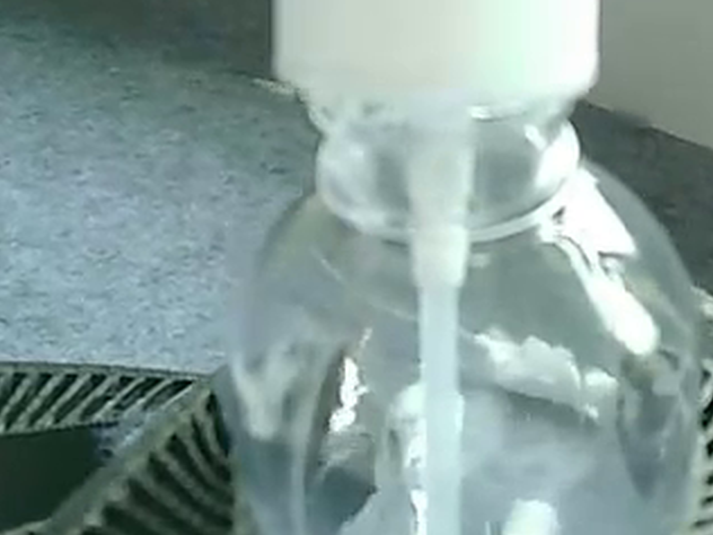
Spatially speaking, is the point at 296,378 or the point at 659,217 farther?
the point at 659,217

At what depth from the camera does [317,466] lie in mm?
103

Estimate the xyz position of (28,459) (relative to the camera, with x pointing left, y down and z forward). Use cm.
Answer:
(4.4, 2.6, 14.8)

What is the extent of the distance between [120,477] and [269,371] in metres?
0.017

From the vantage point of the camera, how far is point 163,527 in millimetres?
99

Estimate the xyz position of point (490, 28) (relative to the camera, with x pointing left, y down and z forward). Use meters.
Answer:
(-0.011, -0.020, 0.083)

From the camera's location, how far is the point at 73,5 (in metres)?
0.601

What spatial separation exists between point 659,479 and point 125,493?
0.170 feet

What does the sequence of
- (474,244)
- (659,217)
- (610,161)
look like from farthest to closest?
(610,161) → (659,217) → (474,244)

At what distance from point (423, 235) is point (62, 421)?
77mm

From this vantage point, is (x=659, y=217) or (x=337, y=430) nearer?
(x=337, y=430)

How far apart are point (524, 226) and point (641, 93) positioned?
1.419 feet

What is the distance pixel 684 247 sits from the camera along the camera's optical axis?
42.0 centimetres

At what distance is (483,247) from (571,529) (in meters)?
0.030

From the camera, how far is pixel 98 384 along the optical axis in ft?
0.510

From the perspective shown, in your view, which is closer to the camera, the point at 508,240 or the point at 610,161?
the point at 508,240

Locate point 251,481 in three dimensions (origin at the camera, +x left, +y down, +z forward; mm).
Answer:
(10, 21, 107)

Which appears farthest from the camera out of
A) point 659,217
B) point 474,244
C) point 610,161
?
point 610,161

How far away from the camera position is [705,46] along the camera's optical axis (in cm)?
46.3

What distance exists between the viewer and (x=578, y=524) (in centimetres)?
10.2

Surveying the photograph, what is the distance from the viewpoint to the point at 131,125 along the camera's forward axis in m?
0.494

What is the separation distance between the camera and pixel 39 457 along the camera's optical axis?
14.8 cm
